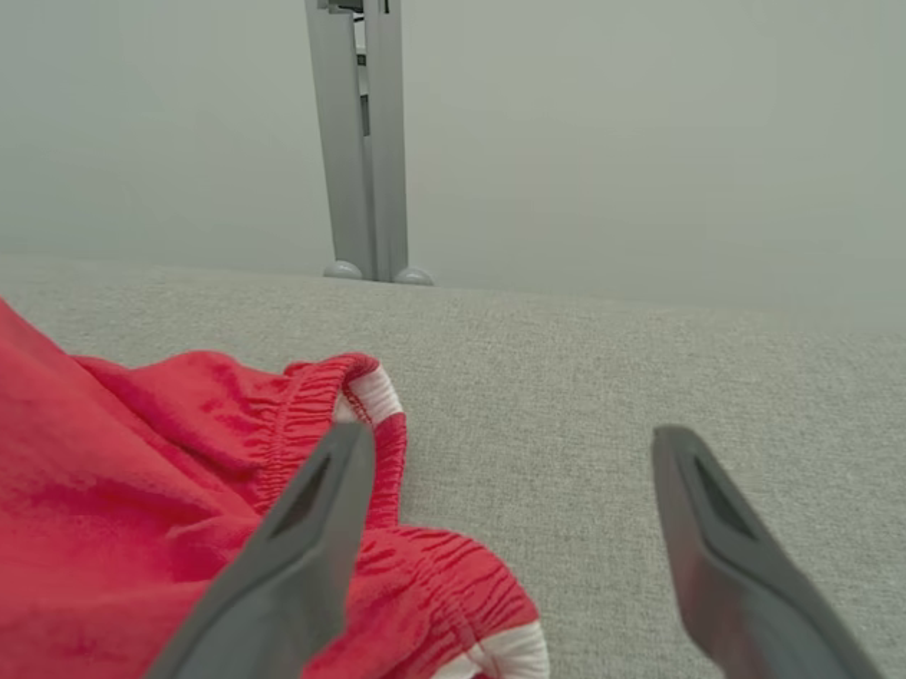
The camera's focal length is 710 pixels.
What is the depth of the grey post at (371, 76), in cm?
61.3
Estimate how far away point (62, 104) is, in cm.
63.7
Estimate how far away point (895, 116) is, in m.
0.580
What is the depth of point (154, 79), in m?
0.619
